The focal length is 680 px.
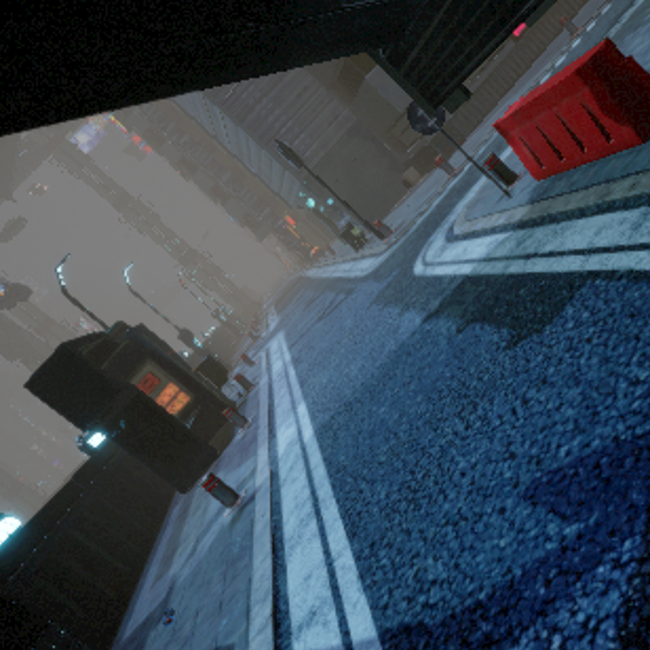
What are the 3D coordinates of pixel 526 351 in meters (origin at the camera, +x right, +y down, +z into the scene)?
(1.52, 0.19, 4.92)

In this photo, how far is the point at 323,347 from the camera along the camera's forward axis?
13798 millimetres

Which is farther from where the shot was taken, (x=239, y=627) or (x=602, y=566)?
(x=239, y=627)

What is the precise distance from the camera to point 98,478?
14.3 meters

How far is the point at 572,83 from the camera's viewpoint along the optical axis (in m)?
6.16

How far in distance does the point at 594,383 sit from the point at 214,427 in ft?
50.0

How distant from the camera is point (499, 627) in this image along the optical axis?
2984 mm

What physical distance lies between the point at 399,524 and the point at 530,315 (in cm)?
199

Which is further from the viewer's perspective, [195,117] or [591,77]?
[195,117]

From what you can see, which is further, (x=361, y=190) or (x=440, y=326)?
(x=361, y=190)

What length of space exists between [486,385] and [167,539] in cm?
908

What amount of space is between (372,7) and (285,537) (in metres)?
4.85

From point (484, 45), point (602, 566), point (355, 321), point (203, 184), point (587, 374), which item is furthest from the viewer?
point (203, 184)

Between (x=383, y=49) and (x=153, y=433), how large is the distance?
10465mm

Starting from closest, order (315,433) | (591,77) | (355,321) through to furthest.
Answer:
(591,77)
(315,433)
(355,321)

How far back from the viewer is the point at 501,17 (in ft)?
14.3

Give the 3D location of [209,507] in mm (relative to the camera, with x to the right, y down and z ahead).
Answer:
(-1802, 2949, 11325)

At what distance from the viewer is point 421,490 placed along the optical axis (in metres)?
4.76

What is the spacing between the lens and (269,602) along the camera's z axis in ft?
18.6

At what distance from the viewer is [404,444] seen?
5729 mm

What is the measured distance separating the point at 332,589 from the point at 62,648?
4.25 m

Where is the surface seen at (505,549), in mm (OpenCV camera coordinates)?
(925, 1136, 3364)

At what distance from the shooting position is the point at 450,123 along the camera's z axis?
2039cm
